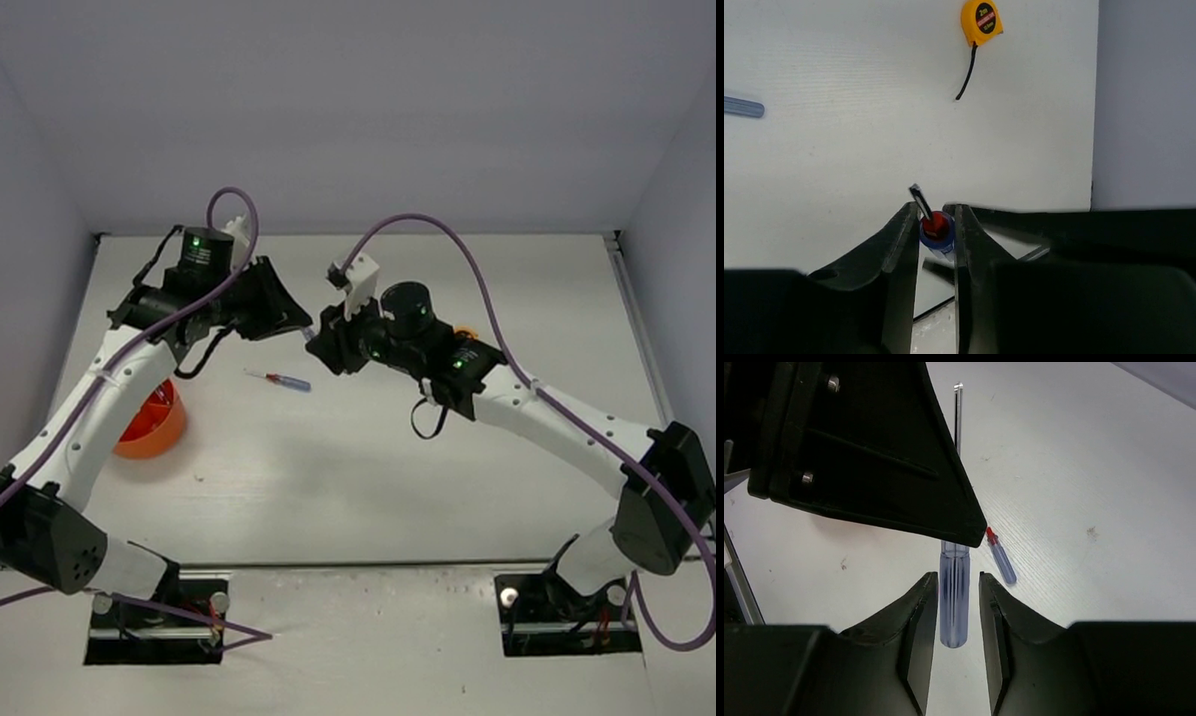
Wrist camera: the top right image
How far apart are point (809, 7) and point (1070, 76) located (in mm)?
480

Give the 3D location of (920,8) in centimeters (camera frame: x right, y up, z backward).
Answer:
(-4.8, 20.4, -40.4)

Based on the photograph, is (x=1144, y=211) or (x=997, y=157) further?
(x=997, y=157)

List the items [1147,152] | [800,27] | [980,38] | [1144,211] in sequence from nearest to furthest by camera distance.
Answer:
[1144,211] → [800,27] → [980,38] → [1147,152]

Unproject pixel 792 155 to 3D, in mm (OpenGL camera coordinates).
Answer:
(-170, 22, -337)

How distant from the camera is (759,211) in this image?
1.069 ft

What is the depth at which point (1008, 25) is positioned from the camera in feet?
1.668

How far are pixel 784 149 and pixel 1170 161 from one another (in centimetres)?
70.0

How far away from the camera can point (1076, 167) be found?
716 millimetres

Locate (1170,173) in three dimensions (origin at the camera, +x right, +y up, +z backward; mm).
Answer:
(428, 8, -696)

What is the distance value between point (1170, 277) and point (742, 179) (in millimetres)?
358

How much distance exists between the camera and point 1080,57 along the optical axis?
25.66 inches

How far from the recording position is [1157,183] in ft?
2.363

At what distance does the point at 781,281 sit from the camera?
34 mm

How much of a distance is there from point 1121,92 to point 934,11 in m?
0.487

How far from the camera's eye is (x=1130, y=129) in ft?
2.401

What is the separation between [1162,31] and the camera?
2.122ft

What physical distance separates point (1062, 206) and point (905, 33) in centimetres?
47.4

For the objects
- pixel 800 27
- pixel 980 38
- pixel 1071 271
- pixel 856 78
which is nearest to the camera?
pixel 1071 271

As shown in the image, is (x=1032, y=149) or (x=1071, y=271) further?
(x=1032, y=149)

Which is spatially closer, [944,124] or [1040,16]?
[944,124]

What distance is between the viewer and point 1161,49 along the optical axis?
0.655 metres

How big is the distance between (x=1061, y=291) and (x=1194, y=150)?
0.766 metres
